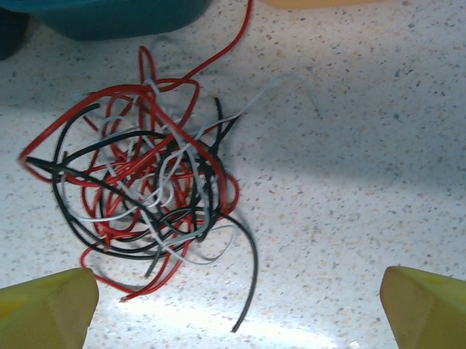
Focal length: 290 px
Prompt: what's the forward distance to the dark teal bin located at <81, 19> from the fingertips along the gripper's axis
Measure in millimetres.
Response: 151 mm.

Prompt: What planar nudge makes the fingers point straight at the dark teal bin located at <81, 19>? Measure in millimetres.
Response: Left 106 mm / up 84 mm.

